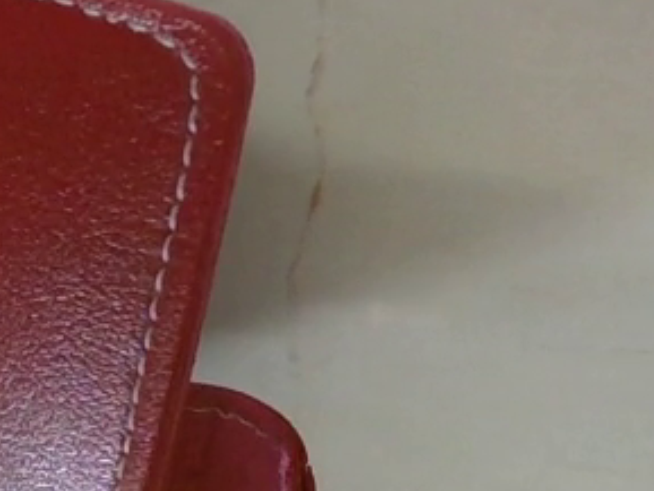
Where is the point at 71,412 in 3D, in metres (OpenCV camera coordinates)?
(-0.027, 0.018, 0.093)

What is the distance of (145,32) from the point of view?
0.268 feet

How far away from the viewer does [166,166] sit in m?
0.08

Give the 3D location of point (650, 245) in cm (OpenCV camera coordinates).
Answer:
(4.2, 0.0, 11.7)

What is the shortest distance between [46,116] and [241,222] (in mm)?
35

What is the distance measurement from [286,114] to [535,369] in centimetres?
5.0

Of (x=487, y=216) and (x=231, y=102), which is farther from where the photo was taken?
(x=487, y=216)

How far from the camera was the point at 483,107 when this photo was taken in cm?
10.9

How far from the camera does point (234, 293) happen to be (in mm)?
118

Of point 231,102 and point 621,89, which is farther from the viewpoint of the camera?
point 621,89

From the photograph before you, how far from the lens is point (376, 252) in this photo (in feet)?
0.38

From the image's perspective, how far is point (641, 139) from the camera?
4.37 inches

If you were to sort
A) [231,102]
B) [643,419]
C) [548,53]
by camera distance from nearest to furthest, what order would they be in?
1. [231,102]
2. [548,53]
3. [643,419]

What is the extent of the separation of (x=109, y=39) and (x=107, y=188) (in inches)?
0.56

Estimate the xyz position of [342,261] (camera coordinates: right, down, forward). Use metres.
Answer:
(0.002, 0.002, 0.117)

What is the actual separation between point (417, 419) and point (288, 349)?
0.071 ft

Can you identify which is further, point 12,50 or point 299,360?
point 299,360

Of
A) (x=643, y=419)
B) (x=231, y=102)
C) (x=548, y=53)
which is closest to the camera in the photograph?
(x=231, y=102)

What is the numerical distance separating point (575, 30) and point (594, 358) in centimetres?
4.5

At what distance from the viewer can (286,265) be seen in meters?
0.12

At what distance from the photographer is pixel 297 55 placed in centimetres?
10.6

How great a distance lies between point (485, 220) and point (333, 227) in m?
0.02

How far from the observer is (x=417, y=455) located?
13.0 centimetres
